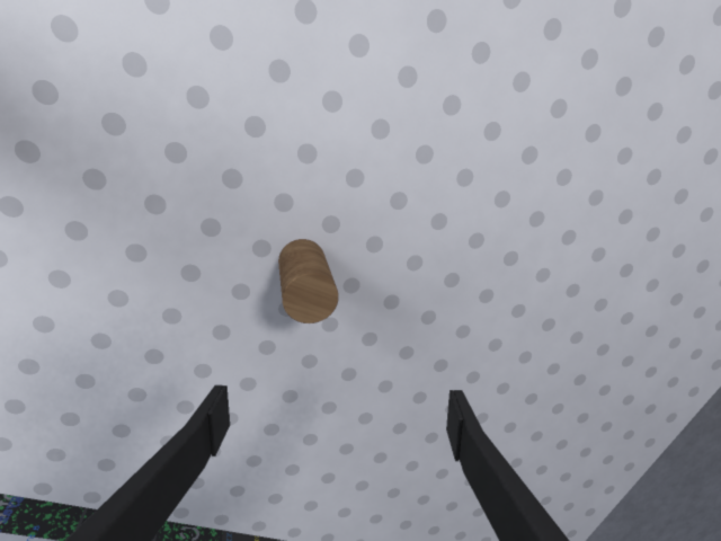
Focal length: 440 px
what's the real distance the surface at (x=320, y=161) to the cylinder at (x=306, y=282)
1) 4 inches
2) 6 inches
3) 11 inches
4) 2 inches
1) 4 inches
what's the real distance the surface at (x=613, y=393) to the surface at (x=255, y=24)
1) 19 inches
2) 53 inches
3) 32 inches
1) 19 inches
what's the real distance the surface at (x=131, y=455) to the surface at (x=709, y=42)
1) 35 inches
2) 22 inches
2) 22 inches
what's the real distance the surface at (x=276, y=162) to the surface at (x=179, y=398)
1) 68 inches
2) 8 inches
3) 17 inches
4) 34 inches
2) 8 inches
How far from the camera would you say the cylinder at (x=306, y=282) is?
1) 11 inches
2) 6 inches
1) 11 inches
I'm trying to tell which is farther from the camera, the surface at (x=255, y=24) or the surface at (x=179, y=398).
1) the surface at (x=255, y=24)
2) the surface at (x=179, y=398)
2) the surface at (x=179, y=398)
